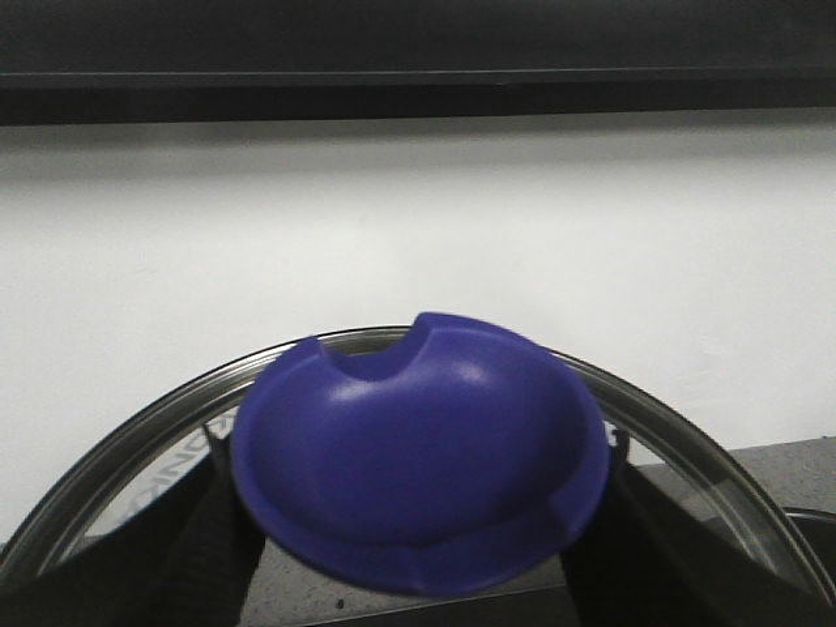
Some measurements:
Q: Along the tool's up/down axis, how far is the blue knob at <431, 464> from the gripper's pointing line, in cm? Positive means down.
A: -0.8
